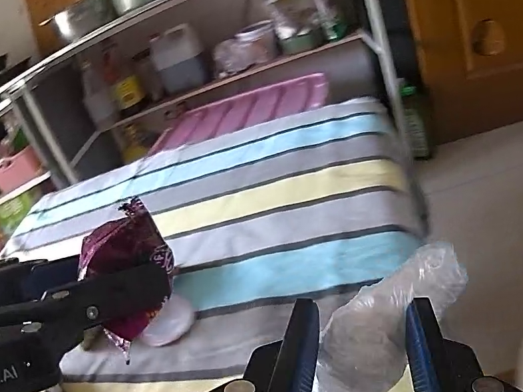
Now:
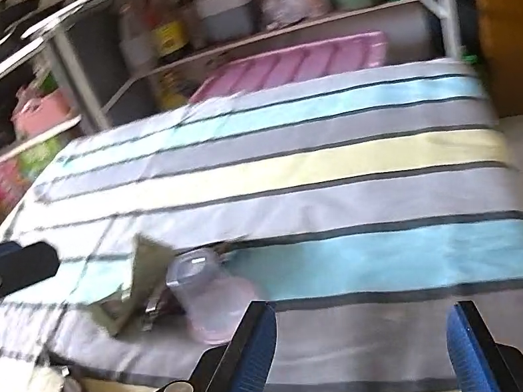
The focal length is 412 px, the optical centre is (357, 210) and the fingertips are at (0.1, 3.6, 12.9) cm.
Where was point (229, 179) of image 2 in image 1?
[173, 220]
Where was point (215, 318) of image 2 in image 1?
[161, 328]
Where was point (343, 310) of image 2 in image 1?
[250, 312]
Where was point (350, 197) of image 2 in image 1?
[263, 227]
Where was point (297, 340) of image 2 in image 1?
[217, 336]
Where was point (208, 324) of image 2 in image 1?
[156, 332]
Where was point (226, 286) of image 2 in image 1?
[169, 303]
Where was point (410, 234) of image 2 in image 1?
[305, 251]
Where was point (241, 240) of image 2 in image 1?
[179, 267]
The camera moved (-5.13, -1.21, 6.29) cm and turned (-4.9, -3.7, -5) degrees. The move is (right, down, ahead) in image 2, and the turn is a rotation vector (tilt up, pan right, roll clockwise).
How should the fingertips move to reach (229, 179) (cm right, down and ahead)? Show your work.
In image 1: (173, 220)
Lens distortion: too large to triangulate
Depth by eye ≈ 33.0 cm
Right of the camera ≈ -10.7 cm
Down from the camera ≈ -2.6 cm
Offset = (right, down, depth) − fingertips = (-10.7, -2.6, 33.0) − (0.1, 3.6, 12.9) = (-10.8, -6.2, 20.1) cm
Between the fingers? no
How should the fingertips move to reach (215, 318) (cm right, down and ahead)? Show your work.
In image 1: (161, 328)
Lens distortion: too large to triangulate
Depth by eye ≈ 20.4 cm
Right of the camera ≈ -7.5 cm
Down from the camera ≈ 5.7 cm
Offset = (right, down, depth) − fingertips = (-7.5, 5.7, 20.4) − (0.1, 3.6, 12.9) = (-7.6, 2.1, 7.5) cm
Between the fingers? no
